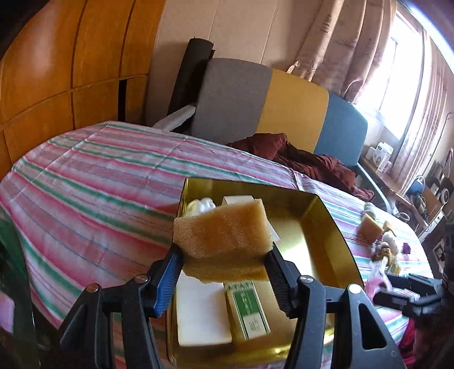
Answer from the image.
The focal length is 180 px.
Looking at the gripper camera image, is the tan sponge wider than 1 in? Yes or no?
yes
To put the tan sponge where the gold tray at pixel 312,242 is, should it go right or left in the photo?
right
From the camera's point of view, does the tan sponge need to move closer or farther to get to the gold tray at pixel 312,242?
farther
